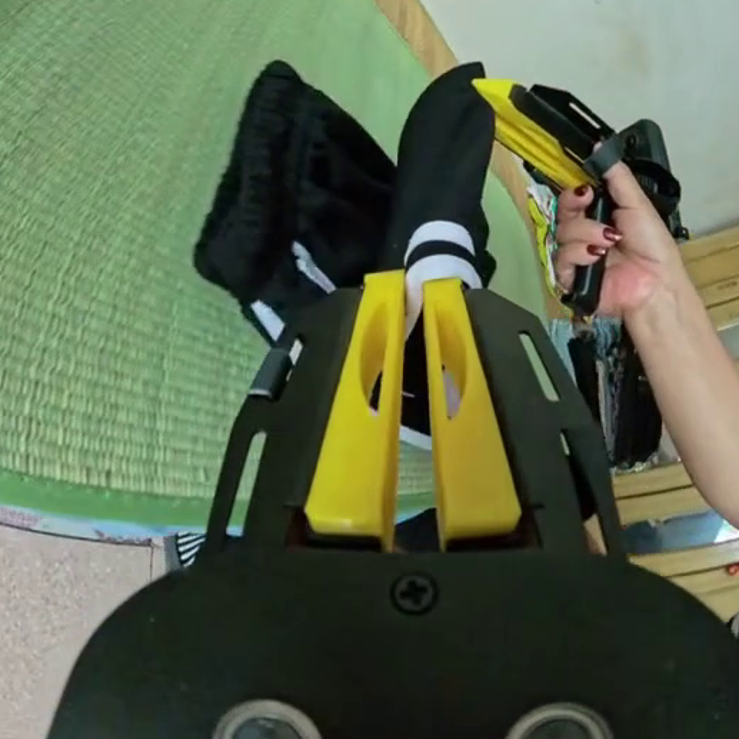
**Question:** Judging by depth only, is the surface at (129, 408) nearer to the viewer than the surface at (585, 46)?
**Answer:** yes

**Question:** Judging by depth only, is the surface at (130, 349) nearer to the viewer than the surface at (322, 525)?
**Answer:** no

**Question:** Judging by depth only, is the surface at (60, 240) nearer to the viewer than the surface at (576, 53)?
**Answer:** yes

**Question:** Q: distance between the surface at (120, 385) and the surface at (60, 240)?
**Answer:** Roughly 7.2 centimeters.

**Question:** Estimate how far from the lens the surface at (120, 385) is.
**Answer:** Its depth is about 17.0 centimeters.

